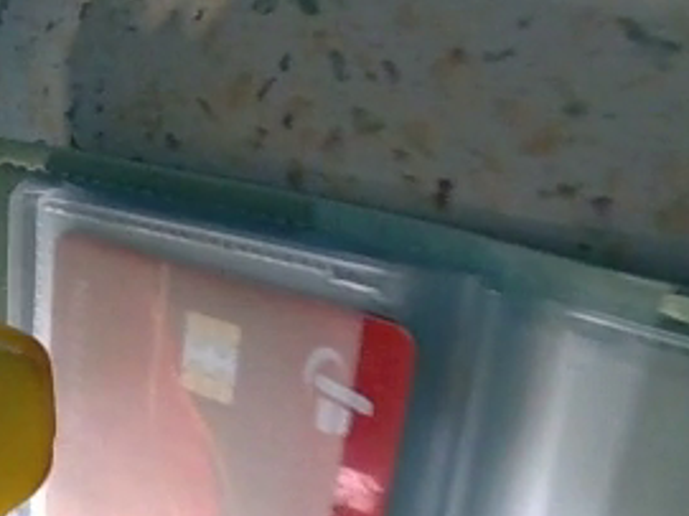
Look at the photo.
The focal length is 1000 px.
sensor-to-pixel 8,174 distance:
16 cm
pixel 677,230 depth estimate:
11 cm
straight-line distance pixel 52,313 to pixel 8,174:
3 cm
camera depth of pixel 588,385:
11 cm
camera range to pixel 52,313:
14 cm
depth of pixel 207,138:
14 cm
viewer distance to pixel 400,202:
12 cm
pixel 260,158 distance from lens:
13 cm
